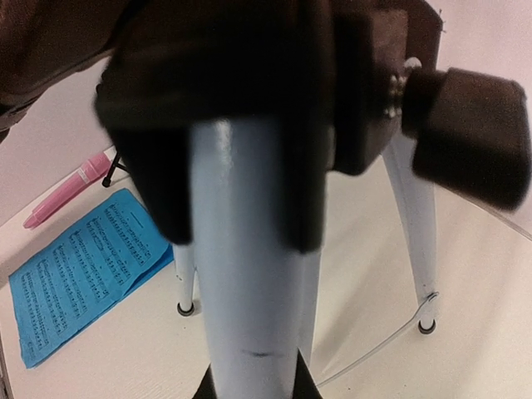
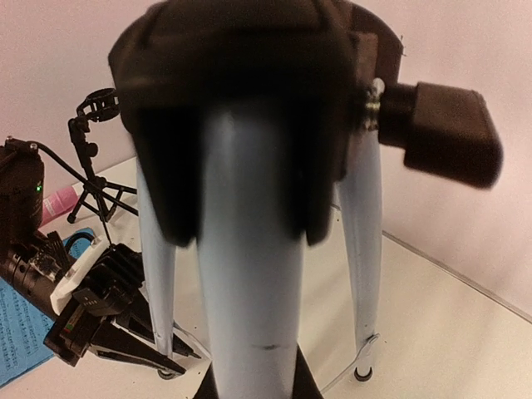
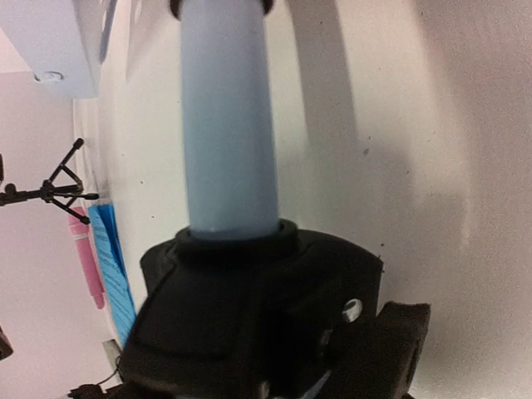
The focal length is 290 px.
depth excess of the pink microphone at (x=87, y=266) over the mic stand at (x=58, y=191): 12.3 centimetres
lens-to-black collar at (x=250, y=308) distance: 4.7 centimetres
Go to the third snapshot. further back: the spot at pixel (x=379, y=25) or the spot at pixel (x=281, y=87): the spot at pixel (x=281, y=87)
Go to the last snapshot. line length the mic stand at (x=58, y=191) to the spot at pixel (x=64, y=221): 23.6 centimetres
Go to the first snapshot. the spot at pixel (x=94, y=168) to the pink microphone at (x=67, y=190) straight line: 7.5 centimetres
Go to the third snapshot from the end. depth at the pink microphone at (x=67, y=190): 49.2 centimetres
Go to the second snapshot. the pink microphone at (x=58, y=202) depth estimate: 47.3 centimetres
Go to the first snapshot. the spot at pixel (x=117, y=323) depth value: 31.1 centimetres
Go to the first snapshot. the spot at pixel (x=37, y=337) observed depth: 29.3 centimetres
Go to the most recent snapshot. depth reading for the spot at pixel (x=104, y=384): 61.4 centimetres
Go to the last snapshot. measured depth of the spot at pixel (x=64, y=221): 59.7 centimetres
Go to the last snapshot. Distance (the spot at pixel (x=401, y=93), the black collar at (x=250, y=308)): 6.4 centimetres
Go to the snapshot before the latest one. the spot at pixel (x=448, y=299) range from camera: 32.3 centimetres
